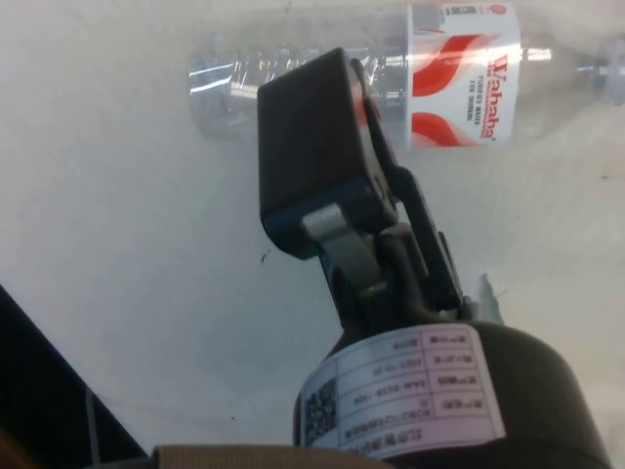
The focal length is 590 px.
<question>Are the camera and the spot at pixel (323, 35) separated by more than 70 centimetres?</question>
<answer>No</answer>
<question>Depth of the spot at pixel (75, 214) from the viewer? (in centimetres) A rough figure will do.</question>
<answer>42 centimetres, roughly.</answer>
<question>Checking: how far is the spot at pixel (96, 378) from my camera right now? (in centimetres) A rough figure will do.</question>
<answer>Maybe 55 centimetres.</answer>
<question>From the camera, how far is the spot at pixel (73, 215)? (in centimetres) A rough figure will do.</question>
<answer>Somewhere near 42 centimetres.</answer>
